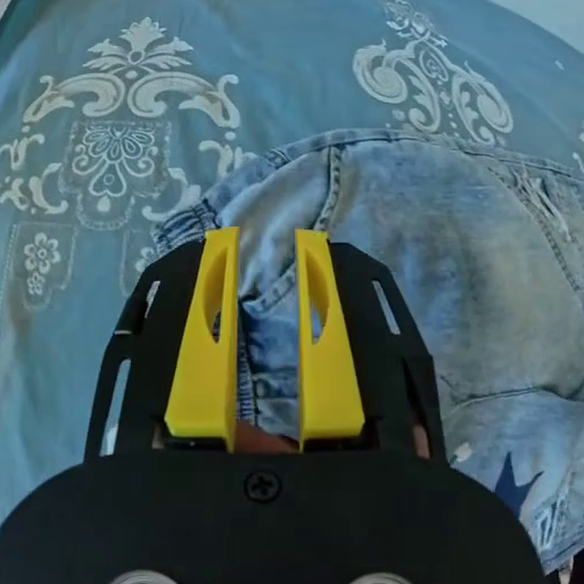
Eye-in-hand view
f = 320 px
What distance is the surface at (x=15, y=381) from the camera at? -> The surface at (x=15, y=381) is at a depth of 0.242 m.
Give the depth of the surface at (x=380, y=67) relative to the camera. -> The depth of the surface at (x=380, y=67) is 0.374 m.
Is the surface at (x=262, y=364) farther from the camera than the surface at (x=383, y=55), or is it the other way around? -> From the camera's viewpoint, the farther of the surface at (x=262, y=364) and the surface at (x=383, y=55) is the surface at (x=383, y=55).
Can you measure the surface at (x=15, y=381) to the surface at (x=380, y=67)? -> Going straight from the surface at (x=15, y=381) to the surface at (x=380, y=67) covers 0.596 m.
